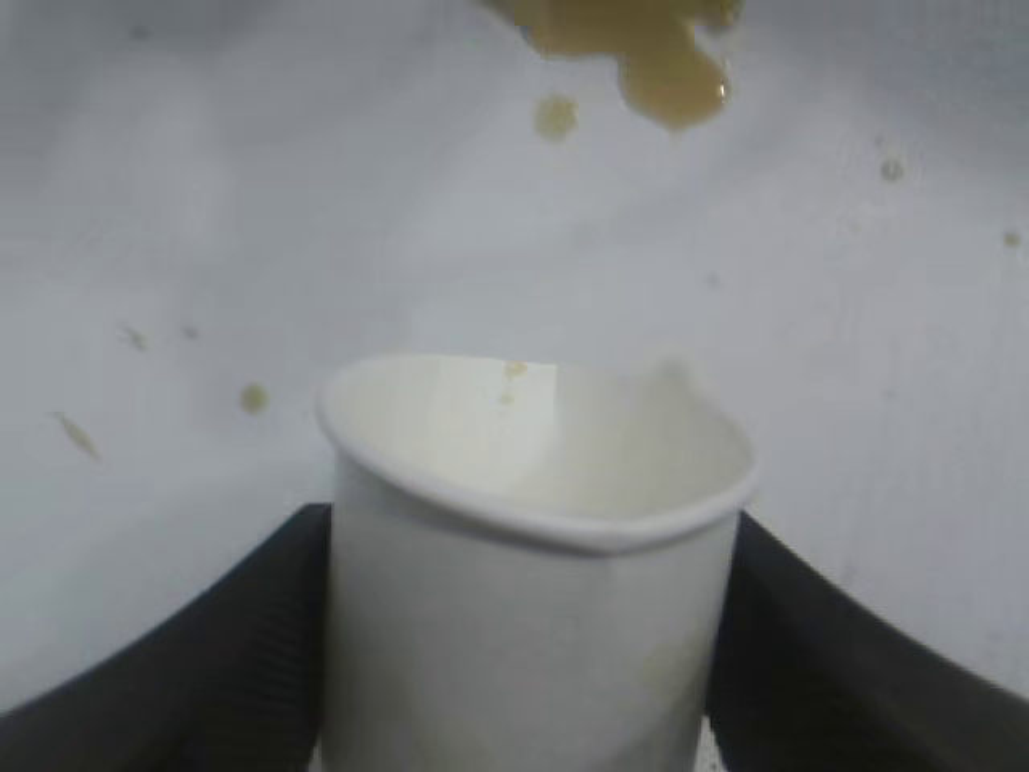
**Question:** Find the distance between the stain at <555, 111> and the camera.
**Answer:** 8.8 in.

**Question:** What's the minimum gripper opening that fits around the stain at <555, 111>?
**Answer:** 0.4 in.

**Question:** Guess how far the cup at <459, 615> is from the lens.
**Answer:** 4.0 in.

**Question:** How much distance lies between the cup at <459, 615> and the stain at <555, 111>, point to point?
**Answer:** 6.2 in.

